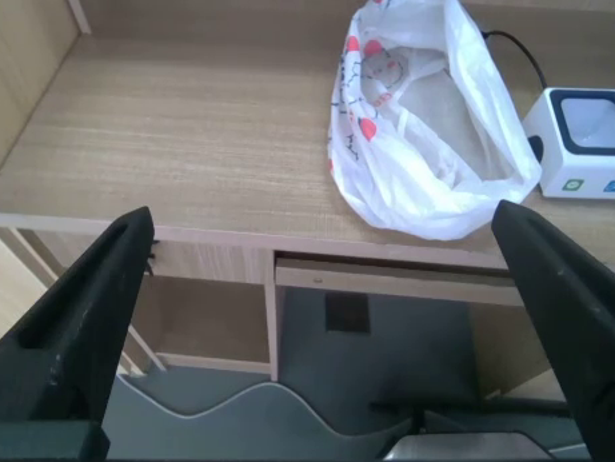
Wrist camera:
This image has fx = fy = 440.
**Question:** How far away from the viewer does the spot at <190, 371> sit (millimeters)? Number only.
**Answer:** 1055

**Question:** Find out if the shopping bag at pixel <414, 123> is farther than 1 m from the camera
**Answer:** No.

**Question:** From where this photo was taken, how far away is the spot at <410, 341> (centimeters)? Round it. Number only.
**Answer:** 114

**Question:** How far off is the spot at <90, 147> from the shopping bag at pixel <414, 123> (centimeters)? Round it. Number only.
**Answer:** 38

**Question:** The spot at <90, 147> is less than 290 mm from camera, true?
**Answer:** No.

